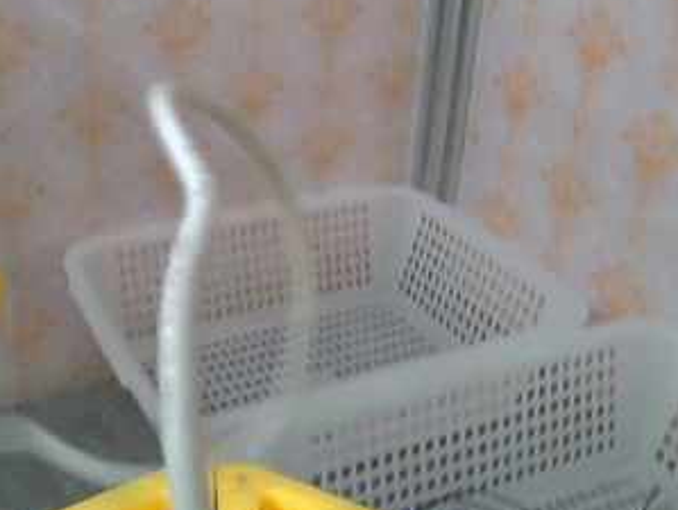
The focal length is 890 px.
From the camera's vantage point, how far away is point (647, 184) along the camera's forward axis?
0.684 m

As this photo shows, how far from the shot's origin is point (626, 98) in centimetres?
68.2

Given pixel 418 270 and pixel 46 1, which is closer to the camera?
pixel 46 1

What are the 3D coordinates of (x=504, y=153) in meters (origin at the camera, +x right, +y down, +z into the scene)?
(0.145, -0.092, 0.809)

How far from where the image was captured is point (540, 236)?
792 millimetres

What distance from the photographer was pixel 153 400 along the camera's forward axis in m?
0.555

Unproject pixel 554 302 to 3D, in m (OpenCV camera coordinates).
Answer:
(0.163, 0.035, 0.718)

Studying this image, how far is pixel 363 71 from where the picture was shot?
0.797 meters

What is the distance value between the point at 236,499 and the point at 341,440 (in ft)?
1.614

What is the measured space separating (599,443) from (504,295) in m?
0.139

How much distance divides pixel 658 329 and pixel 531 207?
165 mm

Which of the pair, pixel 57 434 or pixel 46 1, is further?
pixel 57 434

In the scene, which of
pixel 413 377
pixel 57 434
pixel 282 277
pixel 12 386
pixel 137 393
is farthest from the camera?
pixel 282 277

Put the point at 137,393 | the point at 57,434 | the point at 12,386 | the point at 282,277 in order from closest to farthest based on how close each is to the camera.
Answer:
1. the point at 137,393
2. the point at 57,434
3. the point at 12,386
4. the point at 282,277

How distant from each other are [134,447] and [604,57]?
0.461 meters

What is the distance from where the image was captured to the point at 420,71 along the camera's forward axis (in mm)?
826

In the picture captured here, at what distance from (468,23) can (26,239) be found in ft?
1.400

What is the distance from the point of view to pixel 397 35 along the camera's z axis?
0.798 m

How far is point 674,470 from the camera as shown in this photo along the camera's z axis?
67.4cm

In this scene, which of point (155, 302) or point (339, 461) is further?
point (155, 302)

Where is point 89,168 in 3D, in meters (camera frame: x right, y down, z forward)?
(-0.202, -0.070, 0.698)

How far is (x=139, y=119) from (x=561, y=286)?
356mm

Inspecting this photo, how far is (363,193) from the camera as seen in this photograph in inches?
33.35
